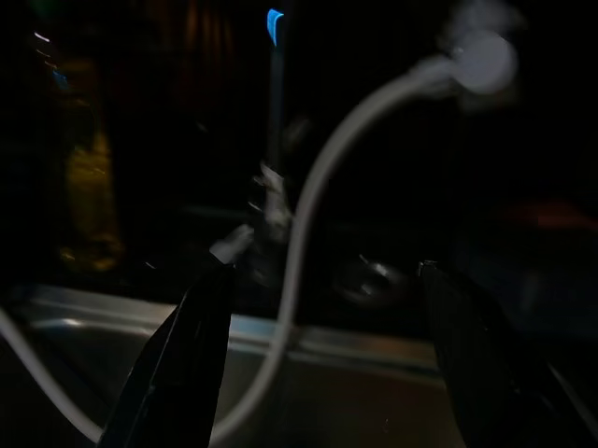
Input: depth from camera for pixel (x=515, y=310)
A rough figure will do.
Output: 33 centimeters.
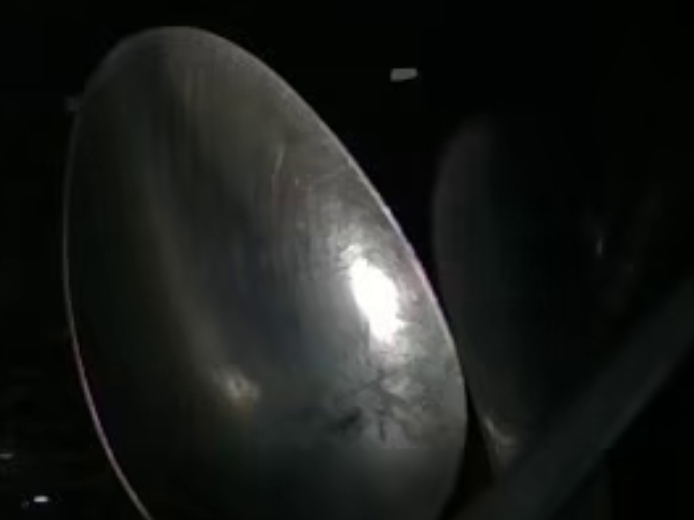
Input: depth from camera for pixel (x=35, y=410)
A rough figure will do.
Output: 10 centimeters.
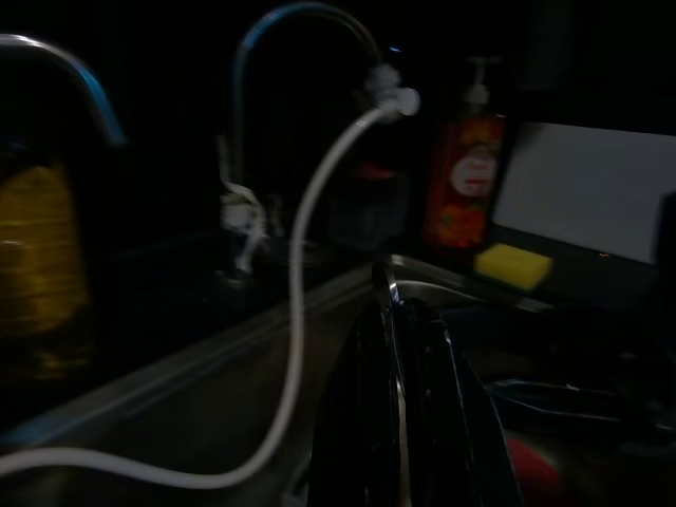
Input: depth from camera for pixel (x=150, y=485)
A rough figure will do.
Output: 34 centimeters.
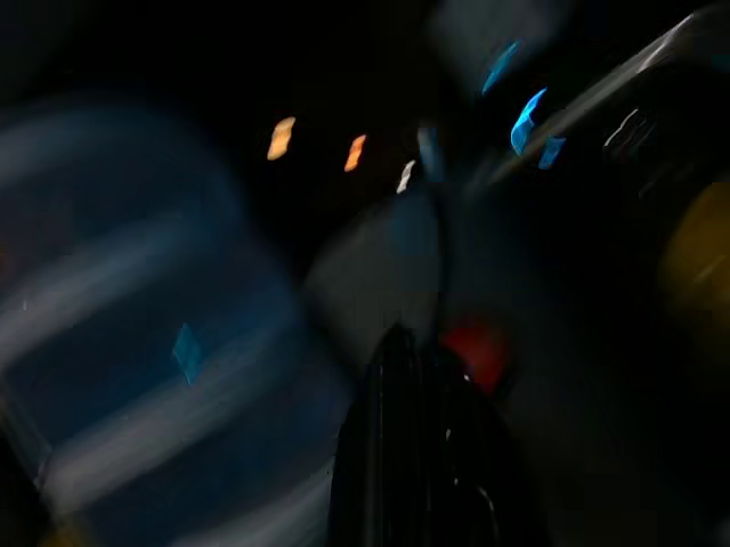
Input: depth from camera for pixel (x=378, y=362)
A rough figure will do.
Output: 10 centimeters.
